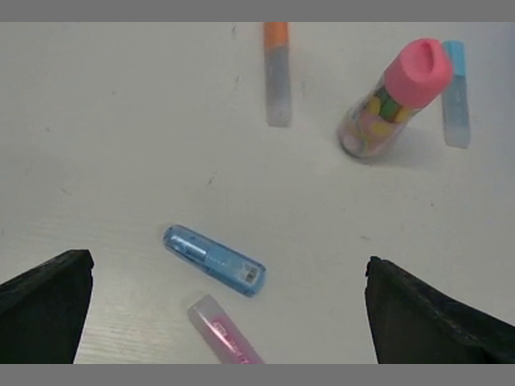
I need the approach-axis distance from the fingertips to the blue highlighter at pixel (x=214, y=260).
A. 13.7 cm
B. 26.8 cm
A
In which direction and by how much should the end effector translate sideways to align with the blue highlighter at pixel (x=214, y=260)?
left: 2.0 cm
